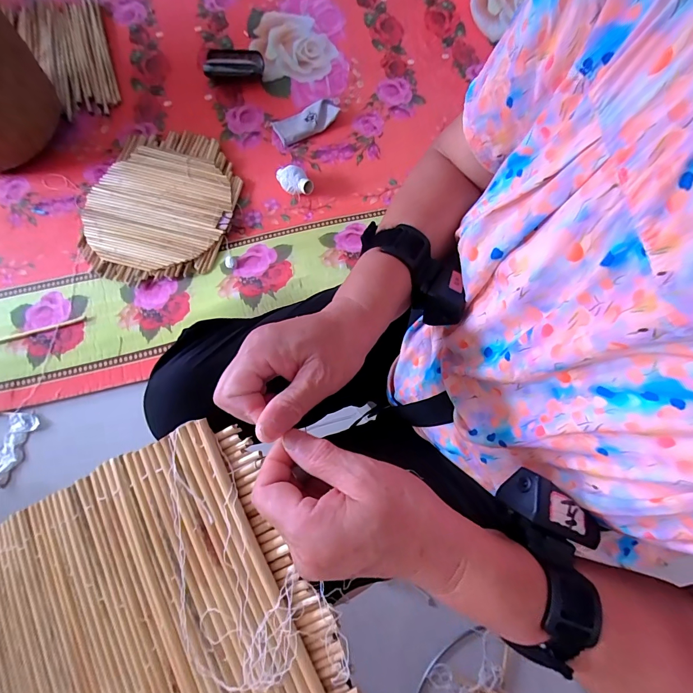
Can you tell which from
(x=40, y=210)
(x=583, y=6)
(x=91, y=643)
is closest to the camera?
(x=583, y=6)

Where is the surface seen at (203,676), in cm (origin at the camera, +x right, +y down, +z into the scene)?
(-11.4, 26.1, 28.4)

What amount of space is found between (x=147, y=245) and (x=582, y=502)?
2.853 feet

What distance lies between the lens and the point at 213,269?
31.02 inches

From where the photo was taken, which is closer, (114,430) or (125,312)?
(114,430)

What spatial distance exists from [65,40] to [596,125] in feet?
4.350

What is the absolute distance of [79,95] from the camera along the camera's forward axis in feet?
2.951

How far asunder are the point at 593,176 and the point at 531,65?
0.098m

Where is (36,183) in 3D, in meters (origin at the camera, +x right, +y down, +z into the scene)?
(-0.743, -0.391, 0.859)

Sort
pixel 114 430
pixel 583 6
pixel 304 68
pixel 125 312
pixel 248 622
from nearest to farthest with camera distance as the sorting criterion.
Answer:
pixel 583 6 → pixel 248 622 → pixel 114 430 → pixel 125 312 → pixel 304 68

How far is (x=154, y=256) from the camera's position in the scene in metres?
0.780

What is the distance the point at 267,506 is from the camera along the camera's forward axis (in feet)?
0.634

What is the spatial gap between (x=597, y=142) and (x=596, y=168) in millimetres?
13

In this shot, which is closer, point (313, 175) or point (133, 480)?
point (133, 480)

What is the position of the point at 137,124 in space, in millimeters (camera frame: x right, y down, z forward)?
(-524, -556, 896)

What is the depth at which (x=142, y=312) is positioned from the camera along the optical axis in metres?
0.763

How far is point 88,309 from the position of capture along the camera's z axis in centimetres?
76.7

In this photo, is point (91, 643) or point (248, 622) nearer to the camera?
point (248, 622)

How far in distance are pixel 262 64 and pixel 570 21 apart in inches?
37.50

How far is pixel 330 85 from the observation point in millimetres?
950

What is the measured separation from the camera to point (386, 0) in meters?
1.042

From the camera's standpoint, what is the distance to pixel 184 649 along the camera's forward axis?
291 mm

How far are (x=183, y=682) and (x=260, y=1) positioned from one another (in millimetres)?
1424
